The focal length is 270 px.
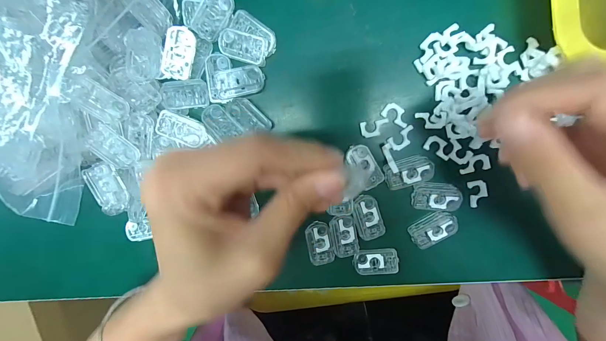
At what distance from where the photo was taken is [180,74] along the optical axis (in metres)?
0.205

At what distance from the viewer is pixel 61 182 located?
0.207 m

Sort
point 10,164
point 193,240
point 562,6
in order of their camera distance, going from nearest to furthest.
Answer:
point 193,240 → point 562,6 → point 10,164

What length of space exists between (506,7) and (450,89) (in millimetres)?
67

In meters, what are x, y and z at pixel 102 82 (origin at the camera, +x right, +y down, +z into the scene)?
(-0.148, -0.065, 0.197)

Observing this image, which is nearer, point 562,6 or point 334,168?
point 334,168

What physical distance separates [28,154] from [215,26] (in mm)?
155

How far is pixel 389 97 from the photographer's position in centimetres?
20.5

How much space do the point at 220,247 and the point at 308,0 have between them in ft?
0.601

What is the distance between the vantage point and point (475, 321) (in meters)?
0.283

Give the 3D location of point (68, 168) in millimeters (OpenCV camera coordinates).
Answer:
(-179, -1, 203)

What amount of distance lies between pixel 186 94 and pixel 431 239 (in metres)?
0.229

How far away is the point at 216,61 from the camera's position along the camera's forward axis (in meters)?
0.207

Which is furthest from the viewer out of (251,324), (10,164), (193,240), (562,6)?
(251,324)

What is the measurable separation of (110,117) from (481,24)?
281 millimetres

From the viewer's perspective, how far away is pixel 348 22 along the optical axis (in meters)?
0.199

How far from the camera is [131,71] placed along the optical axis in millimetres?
194

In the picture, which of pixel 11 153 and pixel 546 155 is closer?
pixel 546 155

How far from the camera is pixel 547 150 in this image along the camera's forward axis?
0.113 m

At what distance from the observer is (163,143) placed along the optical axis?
0.696 feet

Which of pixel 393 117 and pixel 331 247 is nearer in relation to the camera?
pixel 393 117

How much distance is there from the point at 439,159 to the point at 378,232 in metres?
0.076

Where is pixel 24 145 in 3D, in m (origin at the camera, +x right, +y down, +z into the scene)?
(-0.184, -0.016, 0.176)
